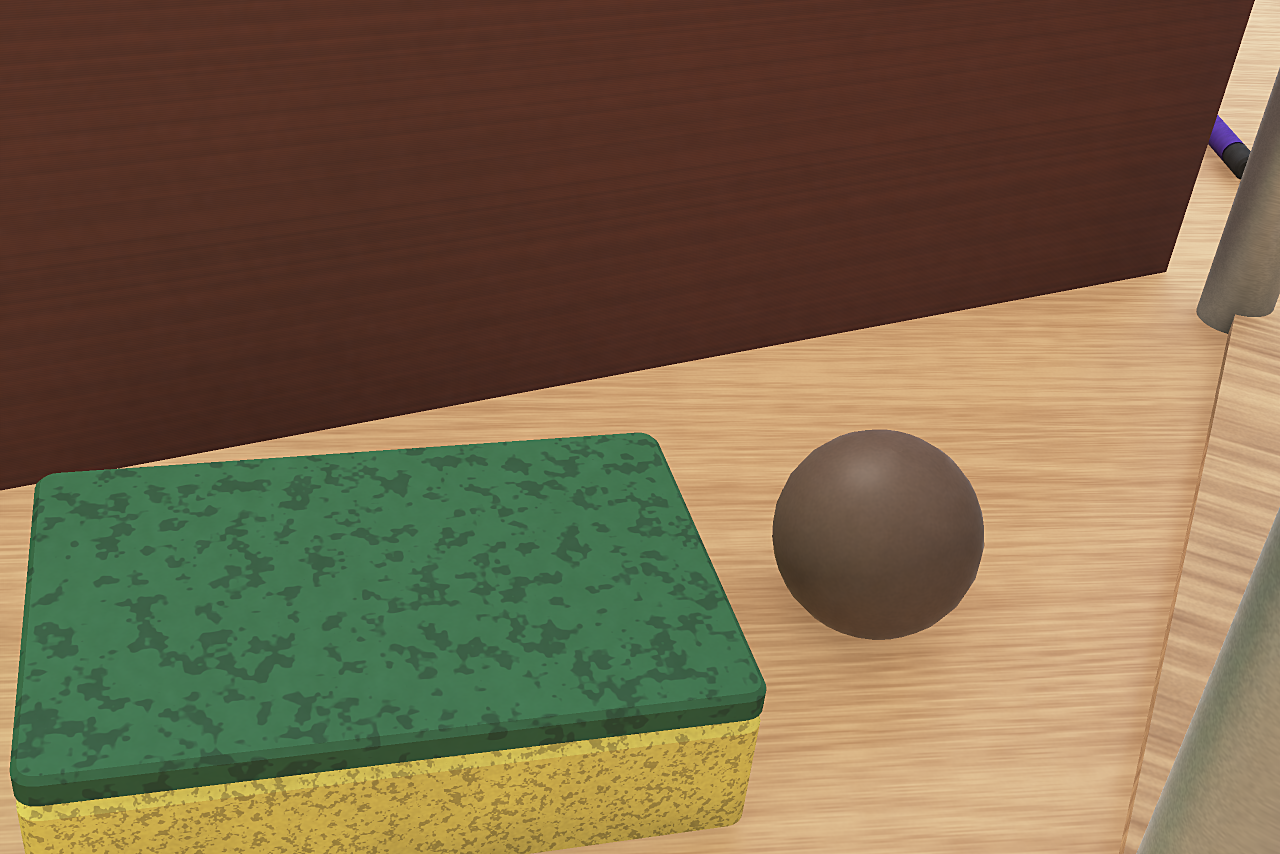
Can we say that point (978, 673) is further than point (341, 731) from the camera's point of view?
Yes

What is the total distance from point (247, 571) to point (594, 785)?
6.6 cm

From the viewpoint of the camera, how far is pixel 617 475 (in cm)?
28.6

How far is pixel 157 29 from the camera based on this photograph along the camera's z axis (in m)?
0.278

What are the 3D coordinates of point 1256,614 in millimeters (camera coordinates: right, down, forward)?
(48, 15, 123)

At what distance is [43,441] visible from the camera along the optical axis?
0.313 meters

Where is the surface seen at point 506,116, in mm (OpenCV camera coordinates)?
(-27, -63, 320)

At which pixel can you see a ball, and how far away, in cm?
(878, 534), 27.8 cm

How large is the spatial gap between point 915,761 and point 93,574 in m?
0.143

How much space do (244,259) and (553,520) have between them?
8.9 cm

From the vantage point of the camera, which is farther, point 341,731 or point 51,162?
point 51,162

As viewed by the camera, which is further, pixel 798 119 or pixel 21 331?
pixel 798 119

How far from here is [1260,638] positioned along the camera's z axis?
122 millimetres

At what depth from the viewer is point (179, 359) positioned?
317 mm

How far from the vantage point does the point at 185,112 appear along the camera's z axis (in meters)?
0.289

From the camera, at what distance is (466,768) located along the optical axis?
0.235 m

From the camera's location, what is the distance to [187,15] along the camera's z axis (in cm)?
27.9
